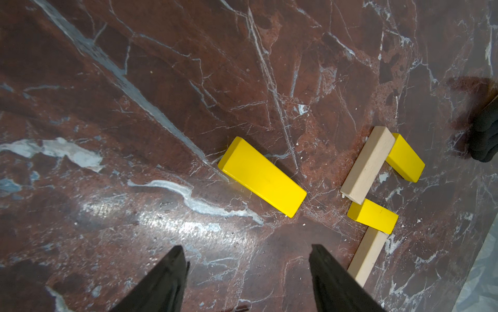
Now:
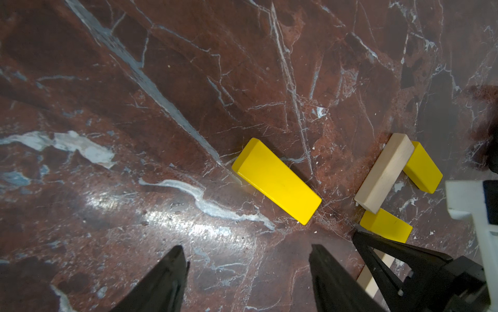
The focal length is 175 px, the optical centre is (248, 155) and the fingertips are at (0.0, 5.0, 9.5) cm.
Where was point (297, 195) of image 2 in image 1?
[284, 190]
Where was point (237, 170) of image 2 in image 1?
[222, 168]
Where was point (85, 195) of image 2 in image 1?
[75, 198]
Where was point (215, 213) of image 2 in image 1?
[204, 210]
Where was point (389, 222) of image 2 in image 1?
[375, 212]
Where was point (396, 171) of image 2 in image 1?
[378, 163]
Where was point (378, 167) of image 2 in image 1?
[361, 160]
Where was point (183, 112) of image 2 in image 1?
[168, 115]
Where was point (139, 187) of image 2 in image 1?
[128, 188]
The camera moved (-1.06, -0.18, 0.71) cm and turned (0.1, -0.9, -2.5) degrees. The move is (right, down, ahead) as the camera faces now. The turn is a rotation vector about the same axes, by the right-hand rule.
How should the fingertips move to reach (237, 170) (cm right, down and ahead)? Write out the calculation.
Match in image 1: (222, 168)
Lens distortion: small
With the camera's turn undone = (222, 168) rotated by (-0.1, 0.9, 2.5) degrees = (224, 167)
Parallax in x = 224 - 237 = -13 px
Pixels from centre = 224 - 248 = -24 px
Depth = (focal length * move right - pixels from centre * move ahead) / parallax = (175 * (-1.06) - (-24) * 0.71) / (-13) = (-185.5 - (-17.04)) / (-13) = -168.46 / (-13) = 13.0 cm
Right of the camera = (x - centre x) * depth / focal length = (237 - 248) * 13.0 / 175 = -0.8 cm
Down from the camera = (y - centre y) * depth / focal length = (170 - 155) * 13.0 / 175 = 1.1 cm
From the fingertips = (right, down, depth) - fingertips = (-0.8, 1.1, 13.0) - (0.0, 5.0, 9.5) = (-0.8, -3.9, 3.5) cm
Between the fingers? no
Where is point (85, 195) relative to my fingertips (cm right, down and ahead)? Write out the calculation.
Match in image 1: (75, 198)
Lens distortion: small
With the camera's turn undone = (75, 198) rotated by (-0.1, 0.9, 2.5) degrees = (79, 190)
Parallax in x = 79 - 85 = -6 px, too small to triangulate
Depth by eye: about 11.3 cm
Right of the camera: about -10.6 cm
Down from the camera: about 2.4 cm
From the fingertips = (right, down, depth) - fingertips = (-10.6, 2.4, 11.3) - (0.0, 5.0, 9.5) = (-10.6, -2.6, 1.8) cm
Between the fingers? no
